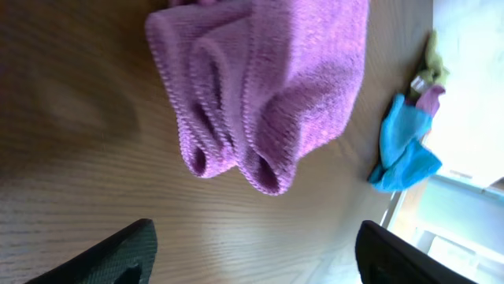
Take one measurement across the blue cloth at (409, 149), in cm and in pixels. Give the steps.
True size: about 17.7 cm
Edge pixels: (400, 190), (419, 110)
Apparent size = sqrt((419 - 400)^2 + (190 - 110)^2) = 82 px
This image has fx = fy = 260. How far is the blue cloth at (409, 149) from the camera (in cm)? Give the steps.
Depth = focal length * true size / apparent size = 260 * 17.7 / 82 = 56.1 cm
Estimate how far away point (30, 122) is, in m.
0.093
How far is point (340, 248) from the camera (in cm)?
59.0
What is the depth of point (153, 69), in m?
0.122
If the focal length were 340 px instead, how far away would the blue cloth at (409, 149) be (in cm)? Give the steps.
Depth = focal length * true size / apparent size = 340 * 17.7 / 82 = 73.4 cm
